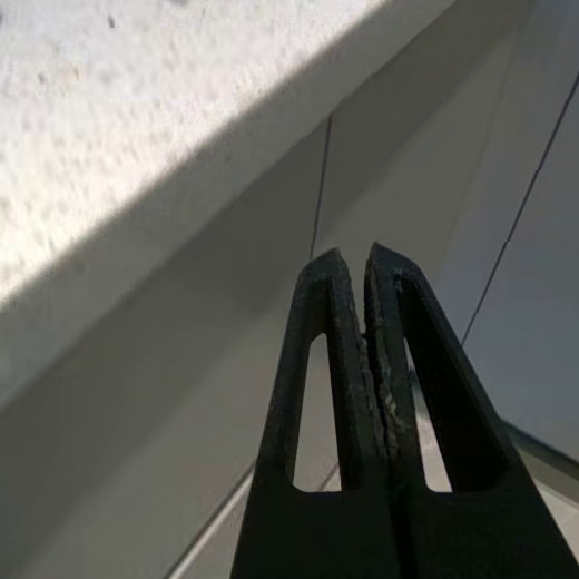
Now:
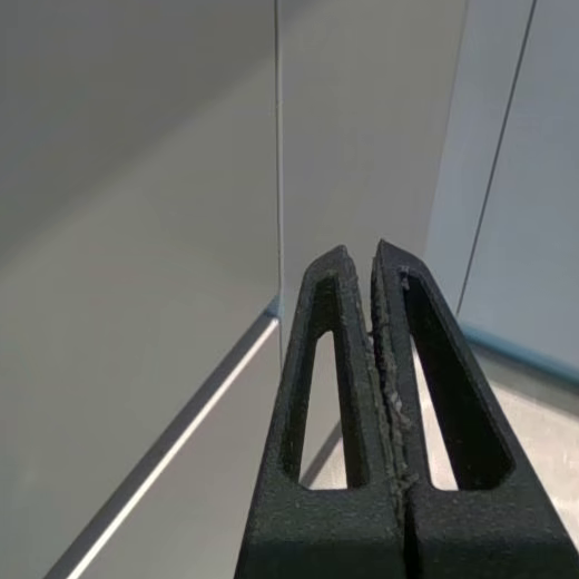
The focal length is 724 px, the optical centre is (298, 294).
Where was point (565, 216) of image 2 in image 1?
[554, 319]
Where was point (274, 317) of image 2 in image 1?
hidden
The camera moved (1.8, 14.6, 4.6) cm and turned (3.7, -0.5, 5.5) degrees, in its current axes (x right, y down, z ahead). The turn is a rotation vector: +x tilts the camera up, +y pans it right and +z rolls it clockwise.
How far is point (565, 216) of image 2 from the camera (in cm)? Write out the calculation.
In image 1: (554, 319)
Lens distortion: small
Without the rotation = (554, 319) rotated by (-3.7, 0.5, -5.5) degrees = (565, 341)
Parallax in y = 341 - 216 = 125 px
Pixels from centre = 341 - 294 = 47 px
Depth = (focal length · move down - pixels from centre · move ahead) / parallax = (724 · 14.6 - 47 · 4.6) / 125 = (10570.4 - 216.2) / 125 = 10354.2 / 125 = 82.8 cm
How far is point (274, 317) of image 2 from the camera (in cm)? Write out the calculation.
In image 1: hidden, so can't triangulate
Estimated depth ≈ 56.6 cm
